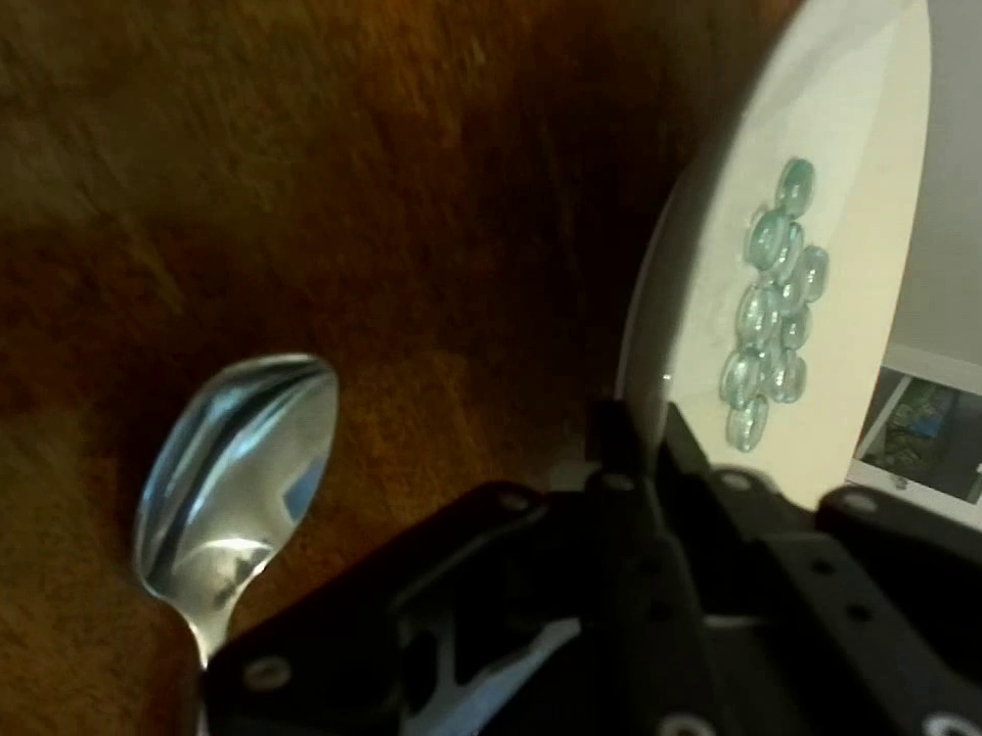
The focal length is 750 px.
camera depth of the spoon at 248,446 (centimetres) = 14
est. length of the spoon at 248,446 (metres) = 0.06
